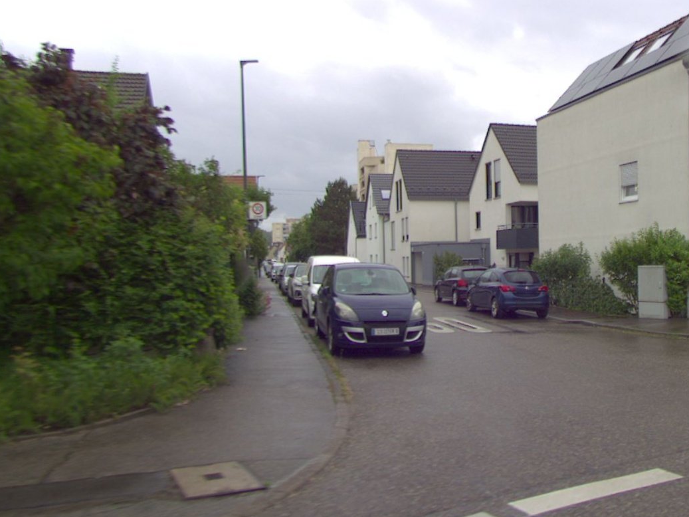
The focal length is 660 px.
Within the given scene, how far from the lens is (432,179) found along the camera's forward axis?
47.1 metres

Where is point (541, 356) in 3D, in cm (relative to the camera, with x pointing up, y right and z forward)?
(-167, 348, 1125)

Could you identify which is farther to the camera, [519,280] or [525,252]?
[525,252]

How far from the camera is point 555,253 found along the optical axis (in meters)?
22.4

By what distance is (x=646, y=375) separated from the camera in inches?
364

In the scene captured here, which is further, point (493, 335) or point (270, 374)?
point (493, 335)

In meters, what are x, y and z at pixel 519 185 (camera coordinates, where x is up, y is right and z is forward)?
(3.94, 9.84, 36.10)

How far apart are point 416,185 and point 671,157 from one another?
28.2 metres

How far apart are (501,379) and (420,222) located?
122 feet

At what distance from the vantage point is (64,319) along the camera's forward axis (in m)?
8.57

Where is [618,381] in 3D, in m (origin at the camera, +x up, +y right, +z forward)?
(-1.64, 3.80, 8.68)

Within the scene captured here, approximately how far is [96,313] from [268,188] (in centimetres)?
1802

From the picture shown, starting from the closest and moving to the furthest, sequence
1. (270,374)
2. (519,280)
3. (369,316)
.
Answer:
1. (270,374)
2. (369,316)
3. (519,280)

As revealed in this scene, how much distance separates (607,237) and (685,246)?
515cm

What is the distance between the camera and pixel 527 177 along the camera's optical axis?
35.9m

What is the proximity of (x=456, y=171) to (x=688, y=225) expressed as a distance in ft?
99.8

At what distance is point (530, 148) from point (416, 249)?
448 inches

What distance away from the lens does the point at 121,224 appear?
871 cm

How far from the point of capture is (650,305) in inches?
683

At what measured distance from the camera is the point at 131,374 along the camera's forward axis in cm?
789

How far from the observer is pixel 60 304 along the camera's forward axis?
8.44m

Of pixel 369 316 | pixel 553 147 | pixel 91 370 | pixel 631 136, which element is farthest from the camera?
pixel 553 147
